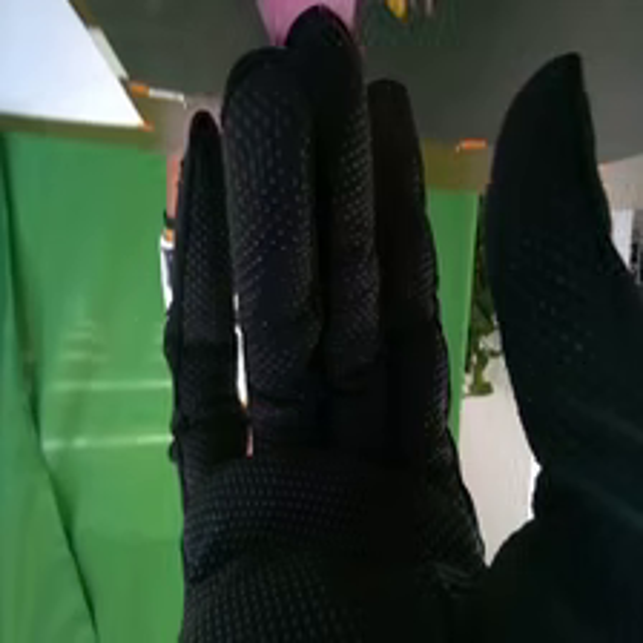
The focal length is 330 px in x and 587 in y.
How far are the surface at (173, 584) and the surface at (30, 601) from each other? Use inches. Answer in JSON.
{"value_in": 16.7}
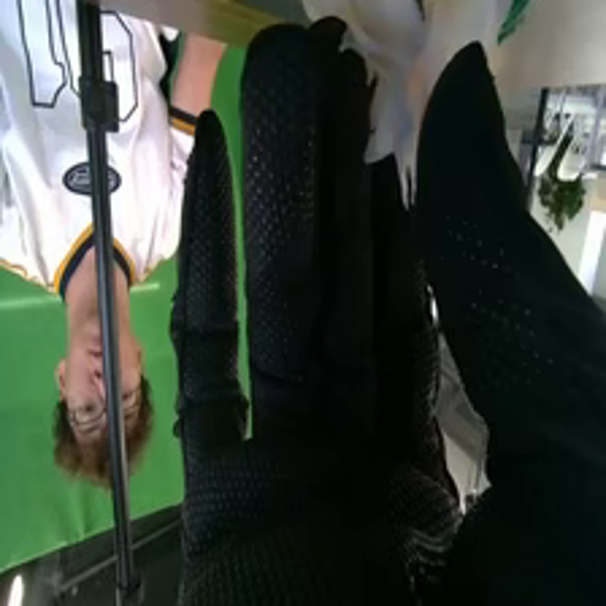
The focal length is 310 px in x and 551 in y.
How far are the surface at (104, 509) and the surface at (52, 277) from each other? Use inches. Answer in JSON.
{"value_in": 33.7}
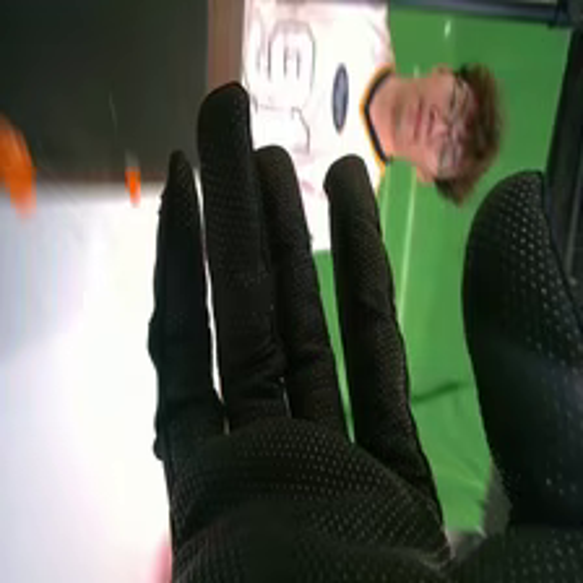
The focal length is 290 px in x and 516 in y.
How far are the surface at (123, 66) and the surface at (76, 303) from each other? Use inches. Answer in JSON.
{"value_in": 3.6}
